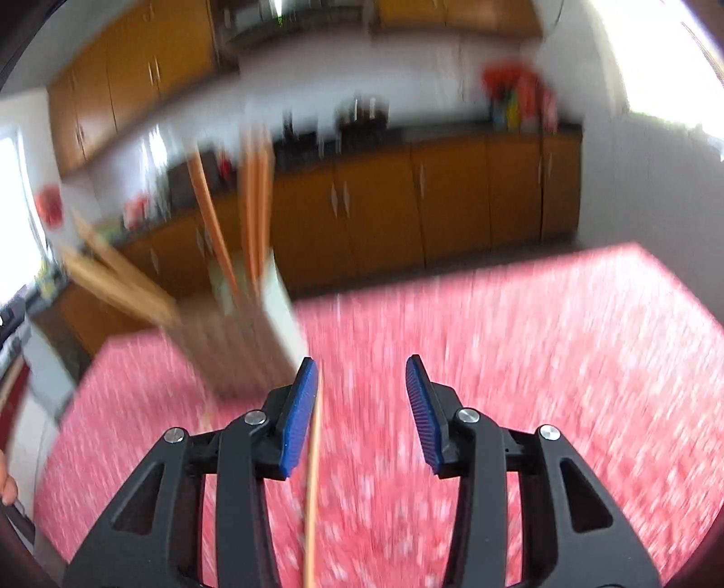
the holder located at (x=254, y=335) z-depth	23 cm.
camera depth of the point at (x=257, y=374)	27 cm.
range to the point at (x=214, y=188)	147 cm.
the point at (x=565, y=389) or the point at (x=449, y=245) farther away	The point at (x=449, y=245).
